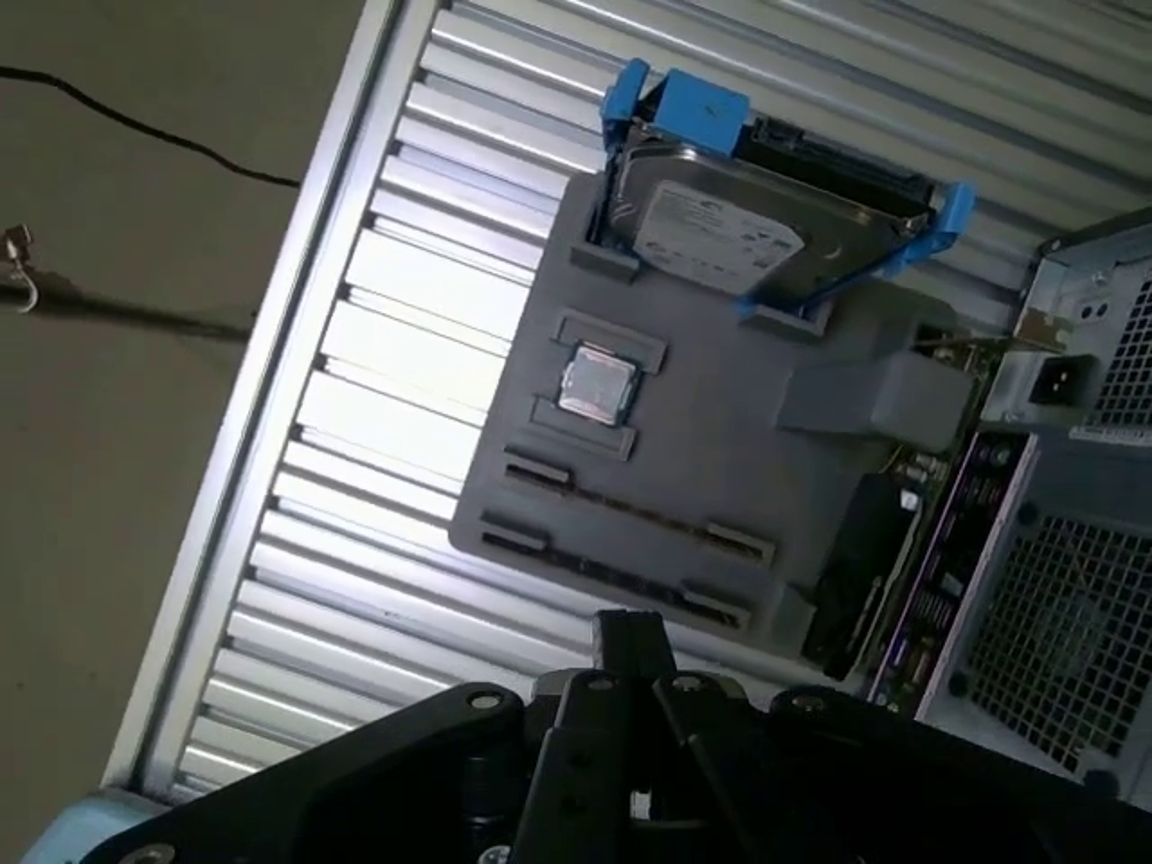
> Estimate the square chip located at (598,386)'s real width, not how big it looks in the image. A rough figure will do.
About 0.04 metres
> Camera distance of the square chip located at (598,386)? A rough figure will do.
About 0.36 metres
